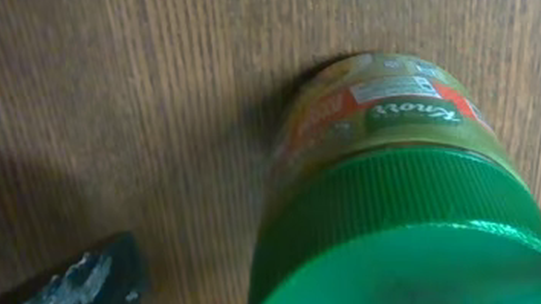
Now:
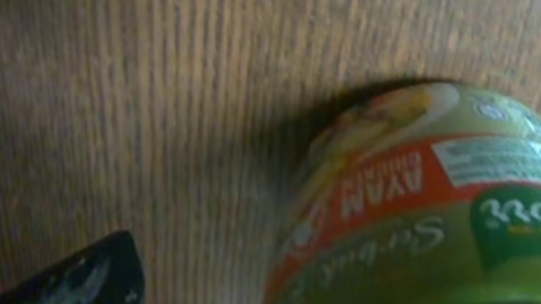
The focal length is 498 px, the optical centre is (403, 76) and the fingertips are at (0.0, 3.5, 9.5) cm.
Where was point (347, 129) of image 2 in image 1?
[304, 94]
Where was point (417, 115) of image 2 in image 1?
[343, 74]
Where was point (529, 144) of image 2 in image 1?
[413, 77]
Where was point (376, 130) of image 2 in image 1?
[318, 88]
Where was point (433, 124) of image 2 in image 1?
[352, 77]
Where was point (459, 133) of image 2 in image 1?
[366, 78]
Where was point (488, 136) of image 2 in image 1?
[385, 77]
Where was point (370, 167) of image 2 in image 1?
[313, 107]
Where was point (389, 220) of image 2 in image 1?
[323, 128]
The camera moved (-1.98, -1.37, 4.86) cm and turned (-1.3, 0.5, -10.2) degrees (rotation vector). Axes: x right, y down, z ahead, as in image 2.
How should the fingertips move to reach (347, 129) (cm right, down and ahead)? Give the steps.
In image 1: (304, 94)
Lens distortion: small
With the camera's turn undone = (304, 94) rotated by (1.3, -0.5, 10.2) degrees = (299, 65)
Disparity in y = 65 - 129 = -64 px
Pixels from centre = 65 - 76 = -11 px
Depth = (focal length × move down - pixels from centre × move ahead) / disparity = (498 × (-1.37) - (-11) × 4.86) / (-64) = (-682.26 - (-53.46)) / (-64) = -628.8 / (-64) = 9.8 cm
Right of the camera = (x - centre x) × depth / focal length = (347 - 403) × 9.8 / 498 = -1.1 cm
Down from the camera = (y - centre y) × depth / focal length = (129 - 76) × 9.8 / 498 = 1.0 cm
From the fingertips = (right, down, depth) - fingertips = (-1.1, 1.0, 9.8) - (0.0, 3.5, 9.5) = (-1.1, -2.5, 0.3) cm
Between the fingers? no
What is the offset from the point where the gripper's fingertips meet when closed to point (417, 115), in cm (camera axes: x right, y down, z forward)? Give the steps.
In image 1: (343, 74)
Lens distortion: small
With the camera's turn undone = (343, 74) rotated by (1.3, -0.5, 10.2) degrees = (341, 52)
Disparity in x = 341 - 417 = -76 px
Pixels from centre = 341 - 403 = -62 px
Depth = (focal length × move right - pixels from centre × move ahead) / disparity = (498 × (-1.98) - (-62) × 4.86) / (-76) = (-986.04 - (-301.32)) / (-76) = -684.72 / (-76) = 9.0 cm
Right of the camera = (x - centre x) × depth / focal length = (417 - 403) × 9.0 / 498 = 0.3 cm
Down from the camera = (y - centre y) × depth / focal length = (115 - 76) × 9.0 / 498 = 0.7 cm
From the fingertips = (right, down, depth) - fingertips = (0.3, 0.7, 9.0) - (0.0, 3.5, 9.5) = (0.3, -2.8, -0.5) cm
Between the fingers? no
